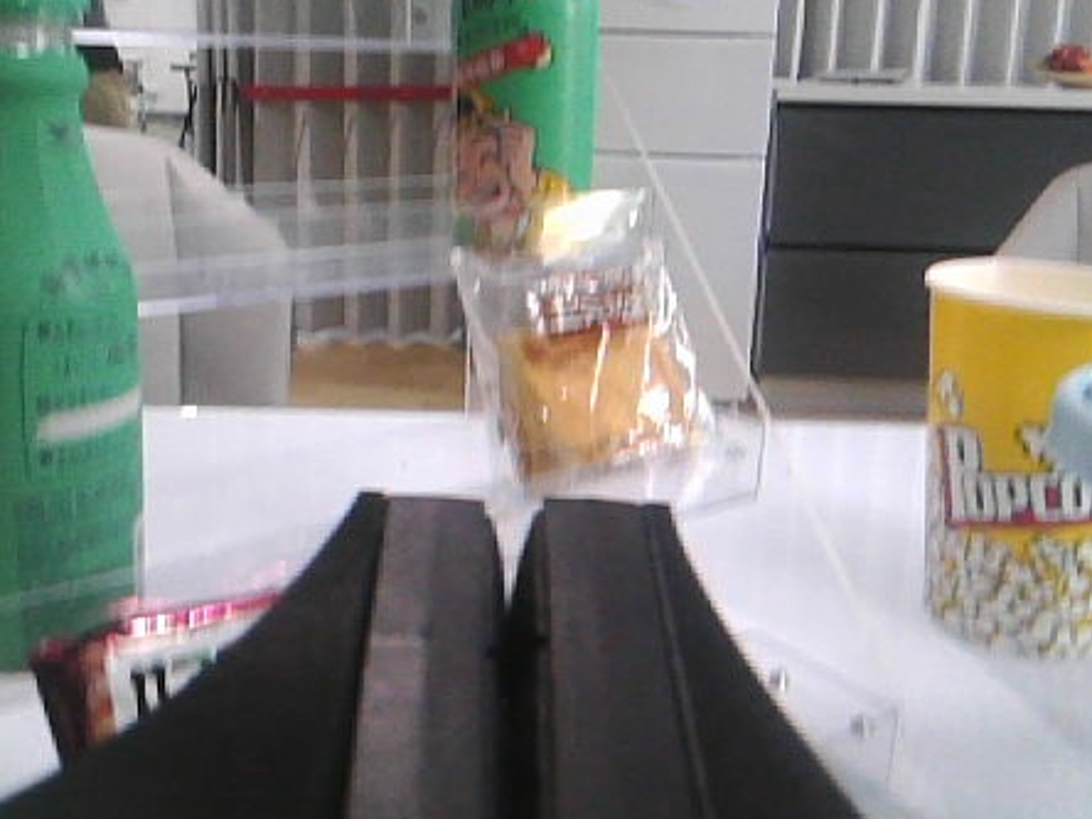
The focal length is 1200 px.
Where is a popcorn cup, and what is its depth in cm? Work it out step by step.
Pixel: (1016, 525)
Edges: (1027, 655), (1061, 263)
Span in the image = √((1061 − 1027)² + (655 − 263)²) = 393 px
Physical span ≈ 20.3 cm
Depth = focal length × physical span ÷ span in the image = 1200 × 20.3 ÷ 393 = 62.0 cm
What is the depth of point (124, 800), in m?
0.07
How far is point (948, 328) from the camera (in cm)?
58.9
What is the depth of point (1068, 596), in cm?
58.6
